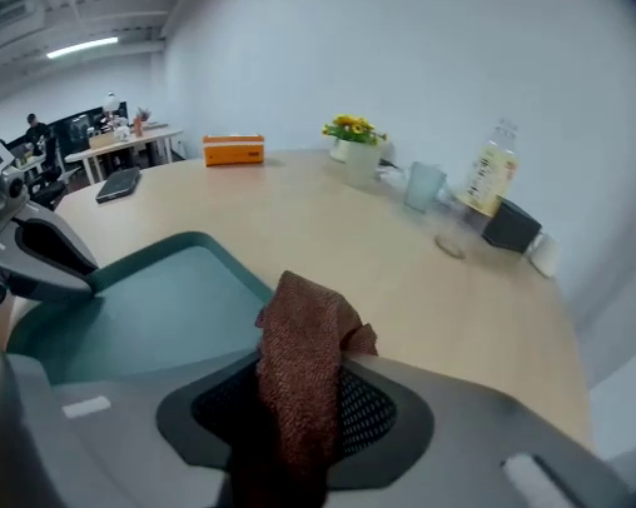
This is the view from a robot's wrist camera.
Estimate, in the real 3D scene, the distance from the spot at (193, 165) to the spot at (269, 397).
1) 116.9 cm 2) 24.6 cm 3) 53.6 cm

3) 53.6 cm

Could you check which is nearer to the camera, the spot at (269, 397) or the spot at (344, 272)?
1) the spot at (344, 272) 2) the spot at (269, 397)

2) the spot at (269, 397)

At what distance from the camera does the spot at (169, 403) appear?
1) 14.7 cm 2) 3.9 cm 3) 7.5 cm 4) 28.8 cm

2) 3.9 cm

From where this photo was taken, how far away is the spot at (286, 393)?
1) 11.7 cm 2) 4.0 cm 3) 2.3 cm 4) 6.8 cm

4) 6.8 cm

Depth estimate for the spot at (193, 165), please.
1) 40.1 cm 2) 9.1 cm 3) 4.3 cm 4) 19.1 cm

1) 40.1 cm

Quick one: depth of the spot at (349, 153)?
1) 71.0 cm 2) 125.4 cm 3) 40.2 cm 4) 22.7 cm

3) 40.2 cm

Can you tell how far the spot at (132, 212) is from the camera?
1) 45.3 cm 2) 21.1 cm

2) 21.1 cm

